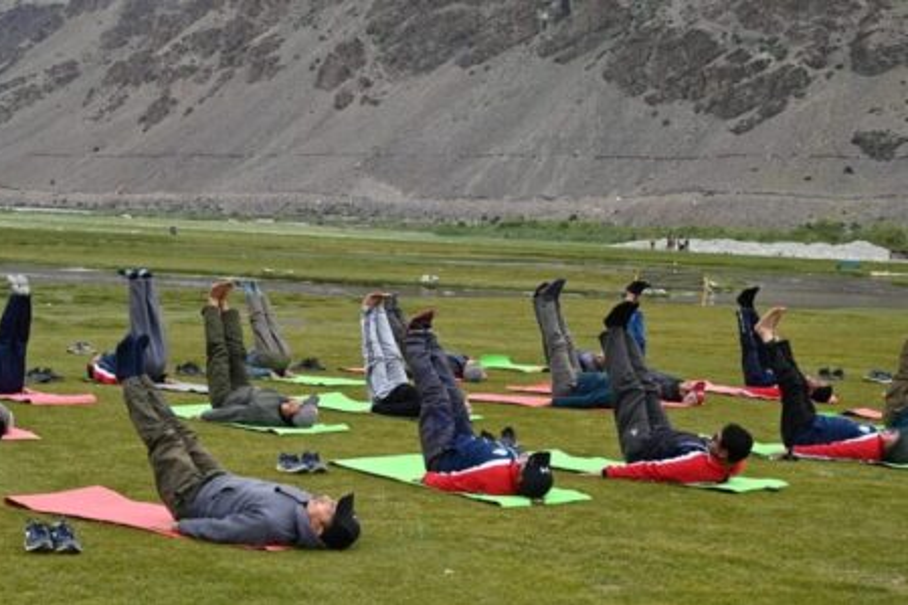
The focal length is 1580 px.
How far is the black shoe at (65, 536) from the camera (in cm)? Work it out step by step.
Edges: (65, 519), (65, 553)
Actual size across the line of sight ≈ 24.1 cm
Size in pixels = 553 - 519 = 34 px
Depth = focal length * actual size / size in pixels = 1580 * 24.1 / 34 = 1119.9 cm
